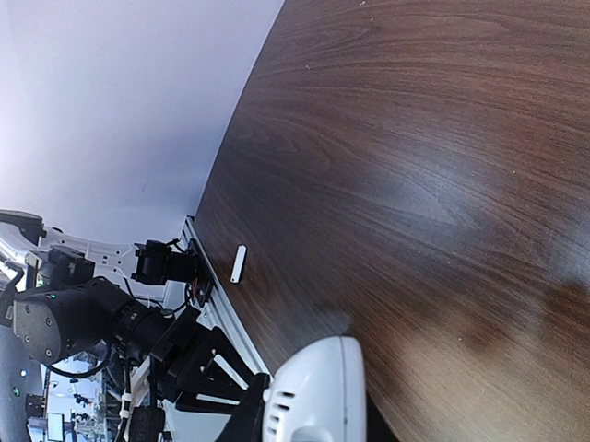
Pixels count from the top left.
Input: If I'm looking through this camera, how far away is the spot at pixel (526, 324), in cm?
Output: 16.2 centimeters
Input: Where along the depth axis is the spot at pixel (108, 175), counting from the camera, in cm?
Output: 67.4 centimeters
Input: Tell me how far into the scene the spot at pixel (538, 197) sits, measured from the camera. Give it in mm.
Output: 173 millimeters
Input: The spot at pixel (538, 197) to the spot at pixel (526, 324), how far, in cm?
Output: 8.7 centimeters
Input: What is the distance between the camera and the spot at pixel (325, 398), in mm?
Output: 64 millimeters
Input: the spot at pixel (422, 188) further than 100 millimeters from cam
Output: yes
